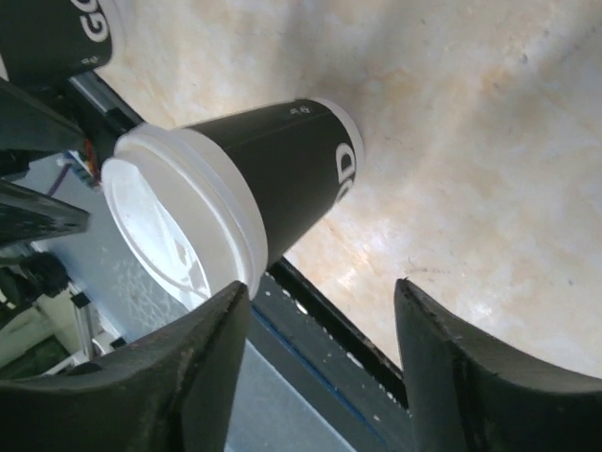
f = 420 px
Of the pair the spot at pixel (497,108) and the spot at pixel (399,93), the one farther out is the spot at pixel (399,93).
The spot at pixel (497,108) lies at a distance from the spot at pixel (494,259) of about 8 cm.
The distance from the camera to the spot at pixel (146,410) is 7 cm.
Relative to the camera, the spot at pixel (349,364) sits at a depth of 35 cm.
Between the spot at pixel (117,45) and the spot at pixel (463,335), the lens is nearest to the spot at pixel (463,335).
